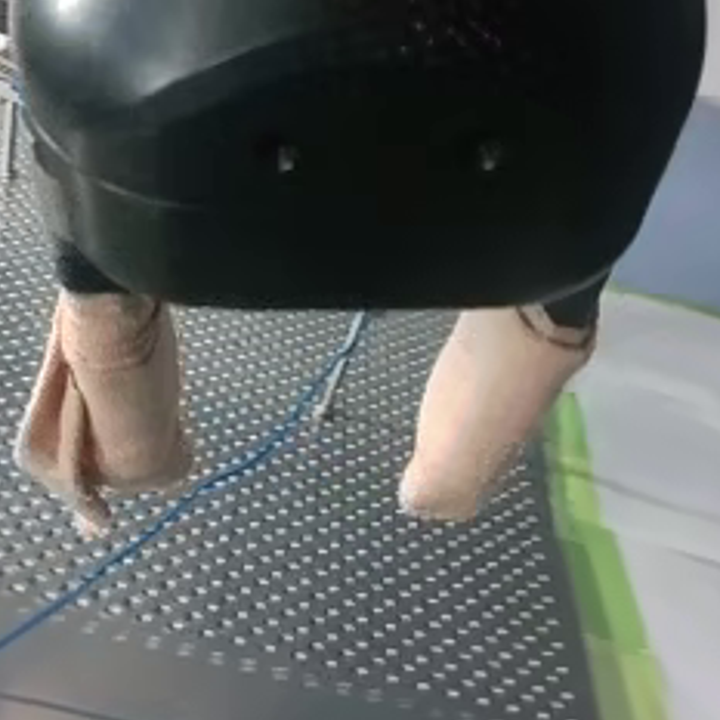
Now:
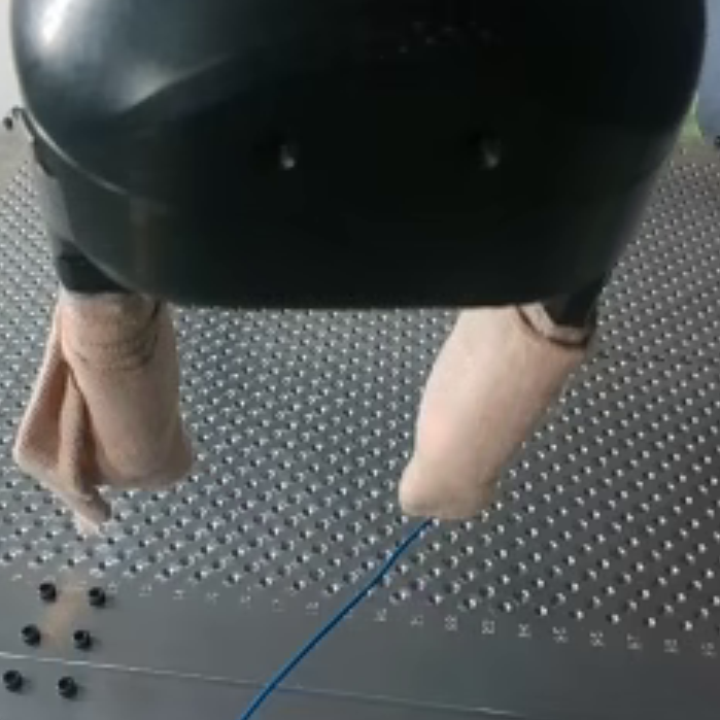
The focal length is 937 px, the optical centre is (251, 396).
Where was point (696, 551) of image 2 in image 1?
[383, 605]
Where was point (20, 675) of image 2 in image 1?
out of view
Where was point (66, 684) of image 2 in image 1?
out of view
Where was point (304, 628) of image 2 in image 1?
[10, 631]
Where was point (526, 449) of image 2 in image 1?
[260, 490]
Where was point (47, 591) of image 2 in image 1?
out of view
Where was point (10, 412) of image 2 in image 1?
out of view
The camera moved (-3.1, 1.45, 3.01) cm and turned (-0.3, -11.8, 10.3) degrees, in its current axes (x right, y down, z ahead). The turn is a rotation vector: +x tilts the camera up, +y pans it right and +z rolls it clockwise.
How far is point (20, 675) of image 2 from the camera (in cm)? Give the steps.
Match in image 1: out of view, so can't triangulate
Depth by eye ≈ 52.7 cm
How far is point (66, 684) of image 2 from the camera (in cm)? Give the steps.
Match in image 1: out of view, so can't triangulate
Depth by eye ≈ 52.2 cm
